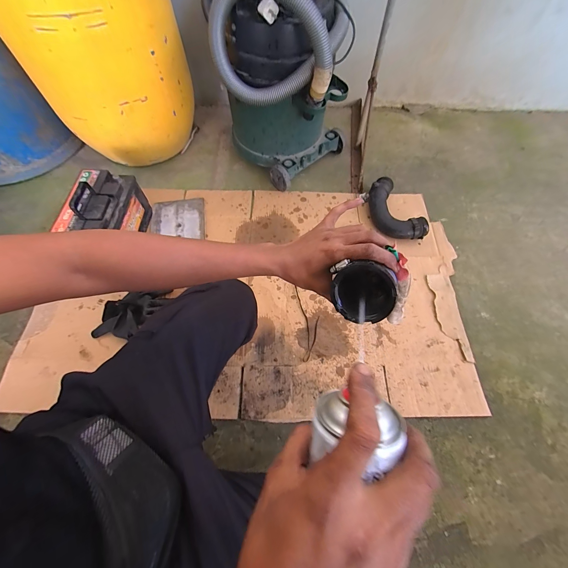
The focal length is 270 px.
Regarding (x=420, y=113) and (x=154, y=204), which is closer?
(x=154, y=204)

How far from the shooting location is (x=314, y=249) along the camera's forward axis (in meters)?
0.372

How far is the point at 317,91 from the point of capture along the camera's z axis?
2.531ft

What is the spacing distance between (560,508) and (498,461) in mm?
141

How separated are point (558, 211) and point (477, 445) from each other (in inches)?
37.12

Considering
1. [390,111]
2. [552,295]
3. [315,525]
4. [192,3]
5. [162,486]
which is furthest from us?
[390,111]

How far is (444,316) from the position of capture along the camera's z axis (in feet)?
2.723

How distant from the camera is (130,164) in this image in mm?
1061

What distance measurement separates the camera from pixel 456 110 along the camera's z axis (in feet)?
4.315

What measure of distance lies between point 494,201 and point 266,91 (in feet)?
3.050

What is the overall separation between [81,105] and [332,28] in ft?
2.526

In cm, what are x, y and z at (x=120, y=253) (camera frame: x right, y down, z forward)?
(-18.9, -3.6, 31.1)

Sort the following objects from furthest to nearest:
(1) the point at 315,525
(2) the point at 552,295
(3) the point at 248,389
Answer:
1. (2) the point at 552,295
2. (3) the point at 248,389
3. (1) the point at 315,525

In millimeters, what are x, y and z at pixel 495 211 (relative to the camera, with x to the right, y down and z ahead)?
(797, -271, 1014)

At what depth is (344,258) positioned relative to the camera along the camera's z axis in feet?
1.163

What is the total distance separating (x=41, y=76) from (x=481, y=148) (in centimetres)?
159.3

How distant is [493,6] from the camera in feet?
3.345

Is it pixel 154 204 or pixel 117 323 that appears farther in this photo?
pixel 154 204

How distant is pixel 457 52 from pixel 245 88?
100.4cm

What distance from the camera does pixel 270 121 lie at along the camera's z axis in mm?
879

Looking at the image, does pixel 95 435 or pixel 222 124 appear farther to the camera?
pixel 222 124

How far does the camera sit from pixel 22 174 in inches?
40.21

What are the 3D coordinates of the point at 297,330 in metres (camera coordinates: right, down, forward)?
(0.040, 0.141, 0.812)
